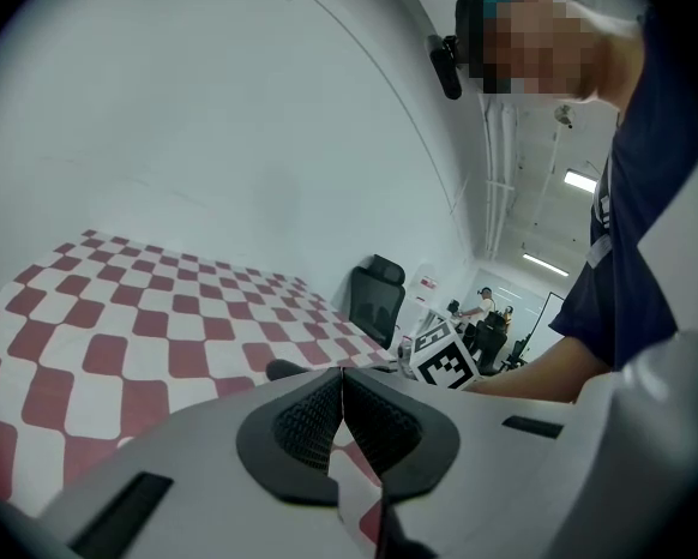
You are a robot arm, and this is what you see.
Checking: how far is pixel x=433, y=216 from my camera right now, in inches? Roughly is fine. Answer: about 63 in
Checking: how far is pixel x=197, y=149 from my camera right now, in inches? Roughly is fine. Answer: about 16 in
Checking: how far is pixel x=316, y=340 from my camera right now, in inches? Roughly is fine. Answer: about 19 in
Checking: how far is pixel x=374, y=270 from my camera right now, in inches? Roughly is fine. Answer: about 49 in
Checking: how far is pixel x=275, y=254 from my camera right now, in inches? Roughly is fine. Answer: about 32 in
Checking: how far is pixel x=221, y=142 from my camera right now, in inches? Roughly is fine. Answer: about 18 in
